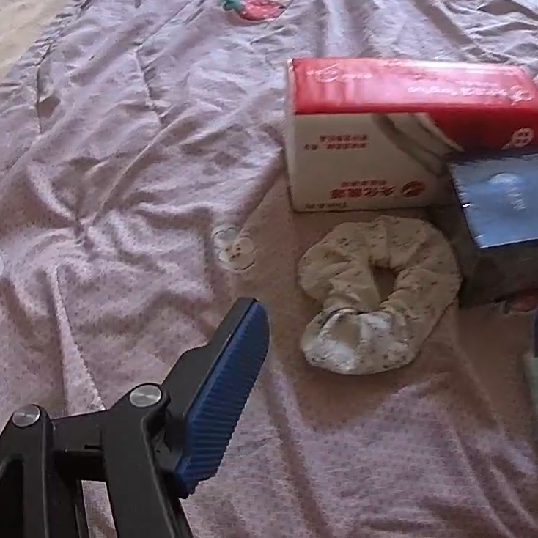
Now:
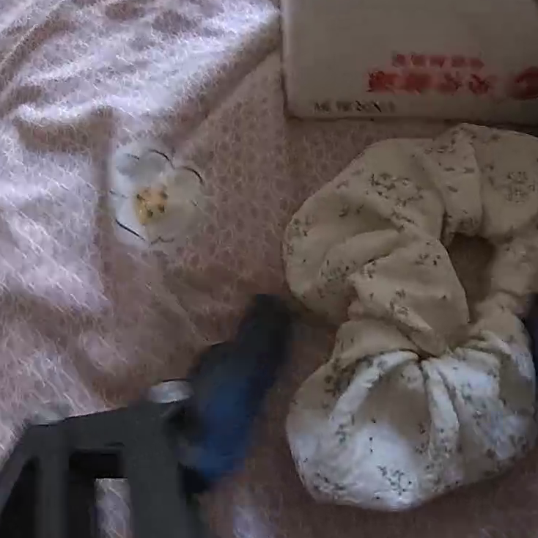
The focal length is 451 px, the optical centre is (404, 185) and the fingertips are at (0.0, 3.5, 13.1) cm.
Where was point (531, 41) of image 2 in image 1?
[409, 169]
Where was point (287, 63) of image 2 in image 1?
[292, 187]
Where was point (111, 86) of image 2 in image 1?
[198, 195]
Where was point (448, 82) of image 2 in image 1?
[370, 191]
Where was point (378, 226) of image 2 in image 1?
[340, 260]
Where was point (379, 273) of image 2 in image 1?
[341, 278]
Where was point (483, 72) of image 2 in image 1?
[387, 185]
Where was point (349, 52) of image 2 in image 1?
[322, 183]
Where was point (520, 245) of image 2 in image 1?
[407, 269]
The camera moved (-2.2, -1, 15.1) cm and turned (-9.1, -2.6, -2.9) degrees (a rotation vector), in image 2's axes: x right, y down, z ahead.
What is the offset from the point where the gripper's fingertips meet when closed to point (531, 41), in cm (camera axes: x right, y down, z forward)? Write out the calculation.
Match in image 1: (409, 169)
Lens distortion: too large to triangulate
Depth by eye ≈ 12.6 cm
Right of the camera ≈ 3.8 cm
Down from the camera ≈ -4.3 cm
From the fingertips = (right, down, depth) - fingertips = (3.8, -4.3, 12.6) - (0.0, 3.5, 13.1) = (3.8, -7.8, -0.5) cm
Would the fingertips close on that exact spot? no
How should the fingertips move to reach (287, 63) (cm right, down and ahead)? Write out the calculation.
Match in image 1: (292, 187)
Lens distortion: too large to triangulate
Depth by eye ≈ 12.8 cm
Right of the camera ≈ -3.5 cm
Down from the camera ≈ -3.6 cm
From the fingertips = (right, down, depth) - fingertips = (-3.5, -3.6, 12.8) - (0.0, 3.5, 13.1) = (-3.5, -7.1, -0.3) cm
Would the fingertips close on that exact spot? no
